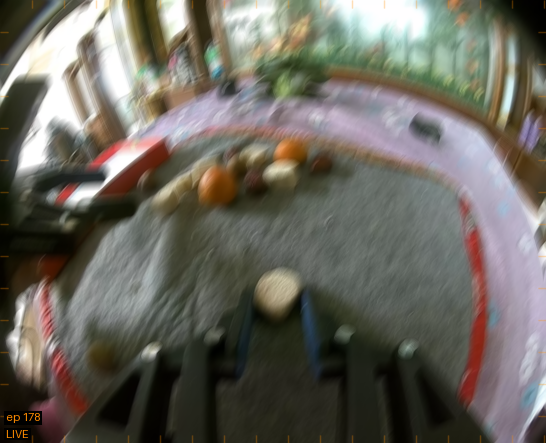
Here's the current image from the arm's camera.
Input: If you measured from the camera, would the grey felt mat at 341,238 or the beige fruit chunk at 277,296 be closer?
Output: The beige fruit chunk is in front.
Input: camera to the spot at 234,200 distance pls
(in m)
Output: Maybe 0.189 m.
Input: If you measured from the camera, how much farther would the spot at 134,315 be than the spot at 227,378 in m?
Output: 0.063 m behind.
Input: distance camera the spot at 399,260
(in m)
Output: I'd say 0.133 m.
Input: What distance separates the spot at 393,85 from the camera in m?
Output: Estimated at 0.791 m.
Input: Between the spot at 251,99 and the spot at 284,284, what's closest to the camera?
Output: the spot at 284,284
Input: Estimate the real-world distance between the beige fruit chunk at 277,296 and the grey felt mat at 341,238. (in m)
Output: 0.068 m or so.
